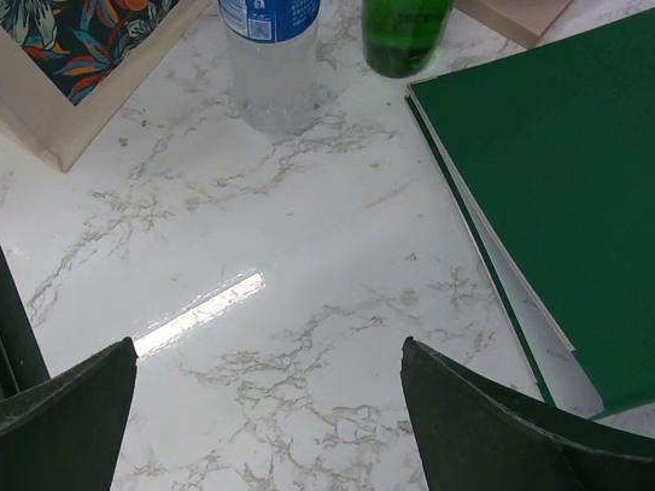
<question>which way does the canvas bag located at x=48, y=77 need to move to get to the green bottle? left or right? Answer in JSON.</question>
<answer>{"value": "right"}</answer>
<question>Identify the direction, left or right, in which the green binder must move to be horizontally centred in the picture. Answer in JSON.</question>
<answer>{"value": "left"}</answer>
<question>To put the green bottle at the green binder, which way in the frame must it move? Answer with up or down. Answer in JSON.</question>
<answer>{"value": "down"}</answer>
